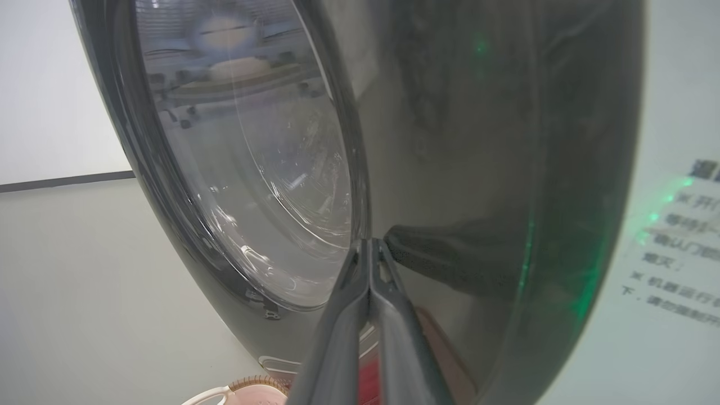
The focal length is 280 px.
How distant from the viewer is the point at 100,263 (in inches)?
29.15

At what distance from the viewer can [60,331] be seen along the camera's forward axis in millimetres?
571

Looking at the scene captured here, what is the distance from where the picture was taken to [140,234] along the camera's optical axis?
0.84 metres

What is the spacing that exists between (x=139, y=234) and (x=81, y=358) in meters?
0.41

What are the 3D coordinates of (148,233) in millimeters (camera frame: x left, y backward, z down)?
(674, -856, 93)

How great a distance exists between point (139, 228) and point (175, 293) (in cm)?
36.9

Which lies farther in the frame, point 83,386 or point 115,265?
point 115,265

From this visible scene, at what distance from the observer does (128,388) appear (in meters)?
0.47

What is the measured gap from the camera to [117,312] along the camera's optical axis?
0.62 metres

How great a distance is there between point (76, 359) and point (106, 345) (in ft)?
0.17

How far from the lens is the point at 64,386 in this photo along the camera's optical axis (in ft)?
1.53

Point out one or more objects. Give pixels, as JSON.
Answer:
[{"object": "printed notice", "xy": [680, 248]}]

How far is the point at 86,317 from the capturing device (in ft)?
2.00

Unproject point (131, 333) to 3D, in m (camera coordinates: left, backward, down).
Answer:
(0.496, -0.575, 0.280)

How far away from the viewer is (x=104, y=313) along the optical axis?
0.62m

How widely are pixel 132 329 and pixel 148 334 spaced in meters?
0.04
